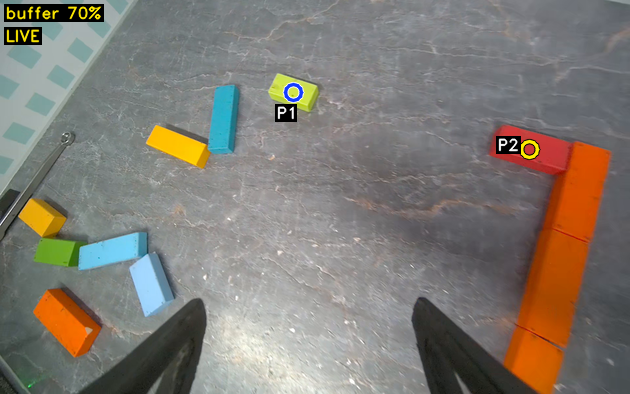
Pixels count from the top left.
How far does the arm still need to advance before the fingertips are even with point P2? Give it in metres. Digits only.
0.157
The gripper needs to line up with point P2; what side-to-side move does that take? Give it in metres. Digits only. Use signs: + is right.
0.222
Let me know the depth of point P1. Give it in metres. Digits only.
0.286
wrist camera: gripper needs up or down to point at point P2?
up
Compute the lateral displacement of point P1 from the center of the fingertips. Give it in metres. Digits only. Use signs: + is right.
-0.023
